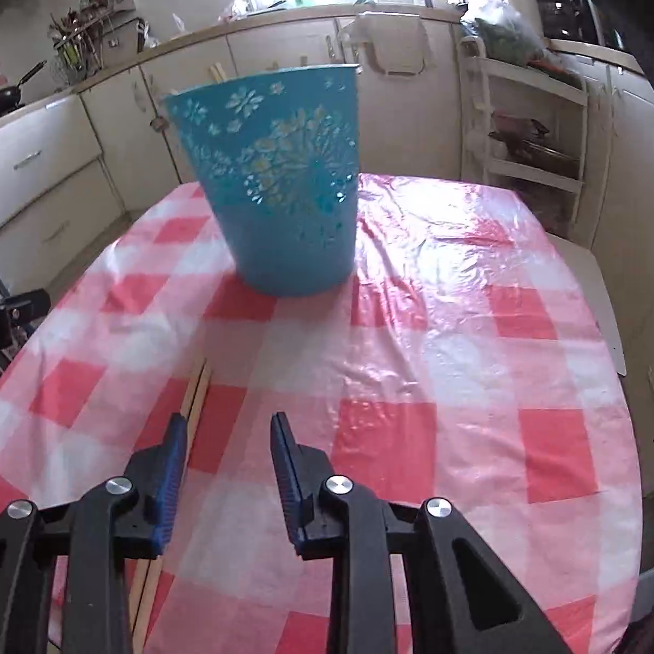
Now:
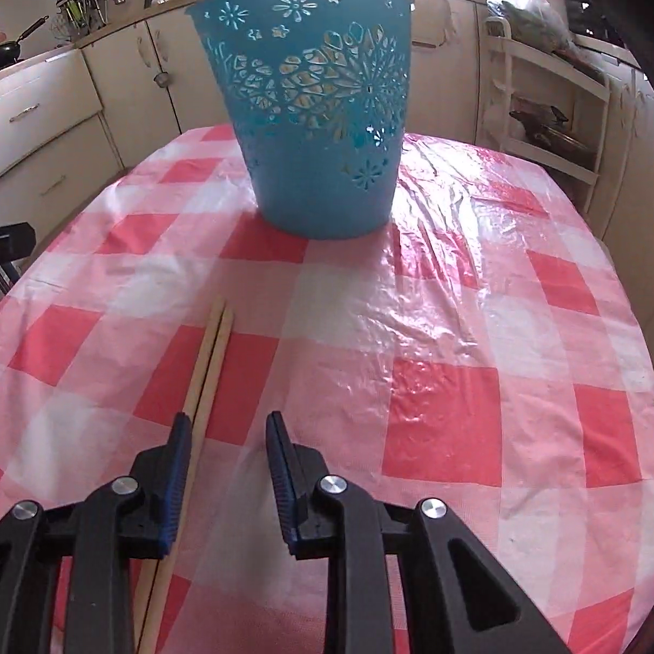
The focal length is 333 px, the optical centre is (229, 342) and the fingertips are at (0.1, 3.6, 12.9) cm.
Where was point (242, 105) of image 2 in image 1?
[212, 188]
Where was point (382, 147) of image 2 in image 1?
[334, 214]
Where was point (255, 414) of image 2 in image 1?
[225, 452]
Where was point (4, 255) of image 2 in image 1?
[27, 318]
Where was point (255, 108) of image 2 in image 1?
[222, 190]
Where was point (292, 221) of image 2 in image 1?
[264, 281]
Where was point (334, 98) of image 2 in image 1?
[284, 179]
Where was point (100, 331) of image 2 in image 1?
[104, 383]
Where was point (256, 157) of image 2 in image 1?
[228, 231]
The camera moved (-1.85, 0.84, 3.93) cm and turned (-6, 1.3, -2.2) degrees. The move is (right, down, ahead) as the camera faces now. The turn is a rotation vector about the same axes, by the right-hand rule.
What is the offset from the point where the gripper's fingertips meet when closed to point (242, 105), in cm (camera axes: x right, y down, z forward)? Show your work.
Same point in image 1: (212, 188)
Lens distortion: too large to triangulate
Depth ≈ 14.6 cm
Right of the camera ≈ 0.7 cm
Down from the camera ≈ -12.8 cm
Offset = (right, down, depth) − fingertips = (0.7, -12.8, 14.6) − (0.1, 3.6, 12.9) = (0.6, -16.4, 1.7) cm
If I closed now, would that point be between the fingertips? no
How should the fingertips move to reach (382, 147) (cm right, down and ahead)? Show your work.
Same point in image 1: (334, 214)
Lens distortion: too large to triangulate
Depth ≈ 14.6 cm
Right of the camera ≈ 8.4 cm
Down from the camera ≈ -10.7 cm
Offset = (right, down, depth) − fingertips = (8.4, -10.7, 14.6) − (0.1, 3.6, 12.9) = (8.3, -14.3, 1.7) cm
If I closed now, would that point be between the fingertips? no
